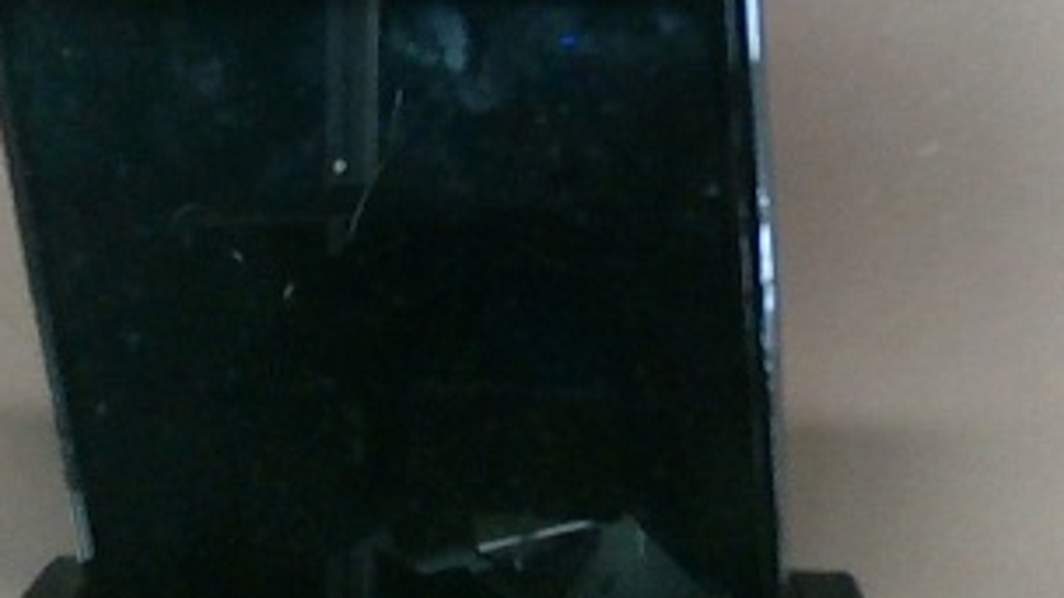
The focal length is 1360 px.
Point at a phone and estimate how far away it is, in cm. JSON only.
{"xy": [386, 117], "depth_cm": 11.7}
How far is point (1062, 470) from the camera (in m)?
0.17
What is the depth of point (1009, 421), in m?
0.17
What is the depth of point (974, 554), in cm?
17.8
